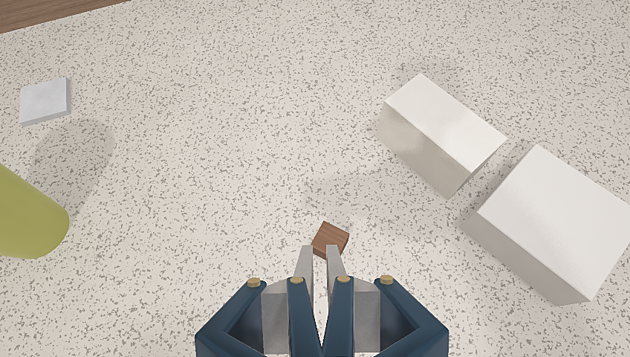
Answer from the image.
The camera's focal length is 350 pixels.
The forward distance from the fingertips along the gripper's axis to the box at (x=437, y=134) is 11.1 centimeters.
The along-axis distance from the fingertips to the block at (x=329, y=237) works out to 10.2 centimeters.
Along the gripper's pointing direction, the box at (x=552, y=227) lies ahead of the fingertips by 8.4 centimeters.
